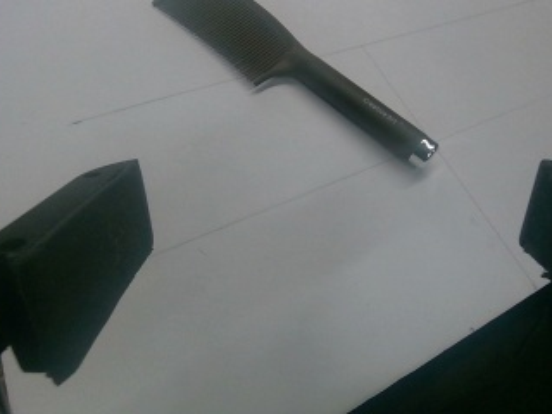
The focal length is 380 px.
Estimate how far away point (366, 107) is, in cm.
23.0
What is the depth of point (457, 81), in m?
0.27
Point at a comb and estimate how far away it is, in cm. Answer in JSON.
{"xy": [235, 26], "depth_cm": 25.5}
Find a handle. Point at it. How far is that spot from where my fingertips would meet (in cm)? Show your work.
Where the fingertips would meet: at (328, 191), depth ≈ 10.8 cm
Handle: at (370, 114), depth ≈ 22.9 cm
Ahead = object depth - fingertip depth = 22.9 - 10.8 = 12.1 cm
Right of the fingertips ≈ 3.0 cm
Down from the fingertips ≈ -5.2 cm
Total distance = √(ahead² + right² + down²) = √(12.1² + 3.0² + (-5.2)²) = 13.5 cm
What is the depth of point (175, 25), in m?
0.25
